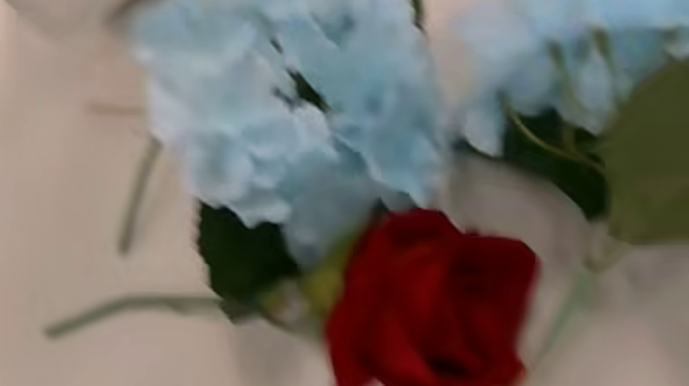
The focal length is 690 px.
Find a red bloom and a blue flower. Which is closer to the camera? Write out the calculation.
Red bloom: pixel (443, 320), depth ~ 25.2 cm
Blue flower: pixel (303, 100), depth ~ 32.0 cm
Compare the depths: 25.2 < 32.0
Closer: red bloom
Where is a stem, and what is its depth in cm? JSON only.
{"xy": [182, 304], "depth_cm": 40.7}
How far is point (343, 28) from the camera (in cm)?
31.5
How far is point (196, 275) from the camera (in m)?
0.409
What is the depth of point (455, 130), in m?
0.306
